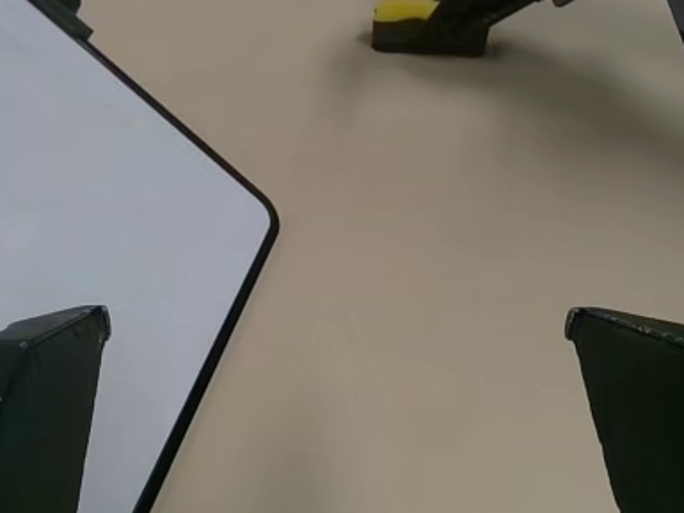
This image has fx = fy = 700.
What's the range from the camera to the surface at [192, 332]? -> around 221 mm
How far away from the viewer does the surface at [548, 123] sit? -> around 357 mm
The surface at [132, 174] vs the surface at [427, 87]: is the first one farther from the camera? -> no
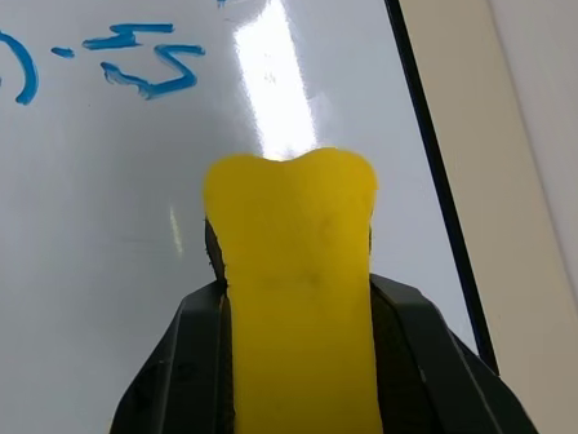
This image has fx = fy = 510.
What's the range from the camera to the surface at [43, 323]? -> around 148 mm
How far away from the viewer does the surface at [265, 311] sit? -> around 81 mm
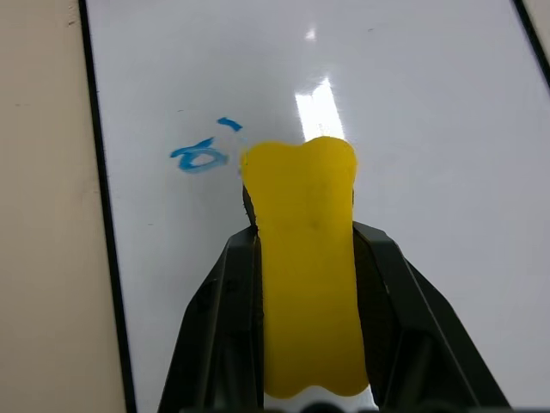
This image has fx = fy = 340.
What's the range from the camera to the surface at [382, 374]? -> around 68 mm
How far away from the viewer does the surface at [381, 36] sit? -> around 138 mm
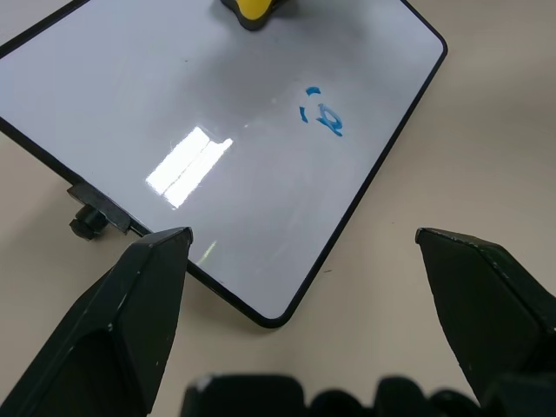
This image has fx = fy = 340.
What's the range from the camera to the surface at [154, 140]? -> around 168 mm
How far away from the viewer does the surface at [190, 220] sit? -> around 167 mm
